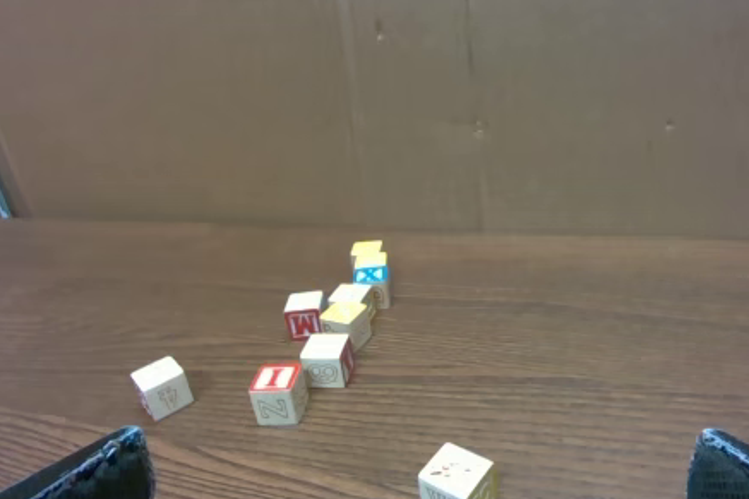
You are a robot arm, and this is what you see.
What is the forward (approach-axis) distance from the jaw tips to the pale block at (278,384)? 23.3 cm.
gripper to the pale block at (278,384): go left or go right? Left.
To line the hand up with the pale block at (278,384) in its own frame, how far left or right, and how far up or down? 9.5 cm to the left, then 16.5 cm down.
